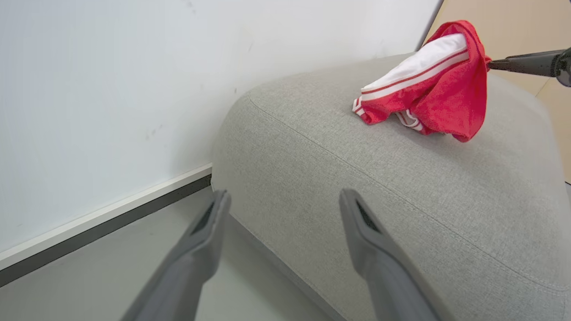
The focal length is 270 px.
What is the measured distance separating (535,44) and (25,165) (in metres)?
1.83

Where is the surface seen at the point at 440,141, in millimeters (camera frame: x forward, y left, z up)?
(402, -228, 27)

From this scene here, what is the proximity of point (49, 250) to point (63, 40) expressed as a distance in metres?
0.37

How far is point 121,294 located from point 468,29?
680 millimetres

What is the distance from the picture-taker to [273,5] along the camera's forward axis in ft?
1.90

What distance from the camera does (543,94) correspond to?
1234 mm

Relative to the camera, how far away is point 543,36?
1.21m

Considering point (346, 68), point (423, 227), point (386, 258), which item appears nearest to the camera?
point (386, 258)

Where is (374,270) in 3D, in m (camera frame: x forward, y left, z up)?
(0.073, -0.025, -0.031)

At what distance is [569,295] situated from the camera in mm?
281

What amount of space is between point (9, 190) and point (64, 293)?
20.2 centimetres

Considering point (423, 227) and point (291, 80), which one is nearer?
point (423, 227)

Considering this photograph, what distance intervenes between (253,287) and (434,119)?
0.44 metres

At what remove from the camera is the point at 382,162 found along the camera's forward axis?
362 mm

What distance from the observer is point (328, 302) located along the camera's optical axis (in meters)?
0.43

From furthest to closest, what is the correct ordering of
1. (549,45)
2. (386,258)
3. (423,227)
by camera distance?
(549,45)
(423,227)
(386,258)

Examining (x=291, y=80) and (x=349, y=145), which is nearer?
(x=349, y=145)

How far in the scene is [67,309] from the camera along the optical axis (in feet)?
1.36

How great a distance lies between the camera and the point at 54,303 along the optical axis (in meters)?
0.41

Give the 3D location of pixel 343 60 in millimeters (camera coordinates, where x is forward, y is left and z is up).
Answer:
(955, -198, 345)

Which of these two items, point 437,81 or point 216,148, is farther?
point 216,148

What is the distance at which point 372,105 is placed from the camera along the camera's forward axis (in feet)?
1.30

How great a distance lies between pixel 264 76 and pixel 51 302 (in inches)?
24.63
